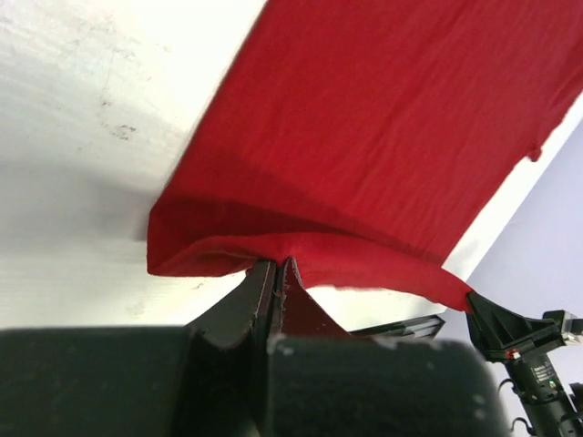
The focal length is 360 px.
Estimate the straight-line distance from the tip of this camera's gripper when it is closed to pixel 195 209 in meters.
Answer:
0.053

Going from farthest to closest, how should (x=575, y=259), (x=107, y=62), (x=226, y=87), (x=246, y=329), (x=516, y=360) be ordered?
(x=575, y=259) → (x=516, y=360) → (x=226, y=87) → (x=107, y=62) → (x=246, y=329)

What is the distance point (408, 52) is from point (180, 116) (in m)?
0.153

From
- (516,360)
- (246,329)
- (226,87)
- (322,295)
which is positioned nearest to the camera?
(246,329)

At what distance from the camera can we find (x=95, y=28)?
110 millimetres

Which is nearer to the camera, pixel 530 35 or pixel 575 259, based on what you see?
pixel 530 35

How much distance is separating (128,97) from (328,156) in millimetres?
125

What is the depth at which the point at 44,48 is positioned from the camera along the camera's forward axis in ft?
0.341

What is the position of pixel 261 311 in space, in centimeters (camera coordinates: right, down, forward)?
(-0.7, 2.1, 8.6)

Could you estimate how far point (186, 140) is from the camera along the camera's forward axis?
5.96 inches

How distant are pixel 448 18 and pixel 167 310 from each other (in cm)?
25.1

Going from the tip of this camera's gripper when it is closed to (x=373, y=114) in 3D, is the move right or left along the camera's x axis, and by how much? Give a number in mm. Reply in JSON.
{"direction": "right", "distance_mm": 59}

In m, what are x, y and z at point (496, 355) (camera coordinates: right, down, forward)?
(0.285, 0.183, 0.487)

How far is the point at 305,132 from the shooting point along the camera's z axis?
197mm

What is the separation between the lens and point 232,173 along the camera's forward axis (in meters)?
0.177

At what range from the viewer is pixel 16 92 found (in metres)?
0.105

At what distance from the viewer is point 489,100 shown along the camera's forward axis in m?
0.344

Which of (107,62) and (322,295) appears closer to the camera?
(107,62)

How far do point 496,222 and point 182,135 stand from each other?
2.285 ft

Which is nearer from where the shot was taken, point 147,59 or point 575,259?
point 147,59

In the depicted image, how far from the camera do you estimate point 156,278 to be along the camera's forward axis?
0.595ft

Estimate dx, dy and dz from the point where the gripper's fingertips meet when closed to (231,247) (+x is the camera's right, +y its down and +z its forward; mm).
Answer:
(-23, -5, 22)

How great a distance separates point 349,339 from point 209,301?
19.9cm

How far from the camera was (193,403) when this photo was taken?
0.129ft

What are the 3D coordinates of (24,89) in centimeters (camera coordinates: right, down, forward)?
(-7.9, -4.0, 10.6)

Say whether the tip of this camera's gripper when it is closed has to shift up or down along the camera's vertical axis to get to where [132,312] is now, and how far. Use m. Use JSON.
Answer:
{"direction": "down", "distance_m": 0.029}

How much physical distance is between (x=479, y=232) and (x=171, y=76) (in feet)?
2.058
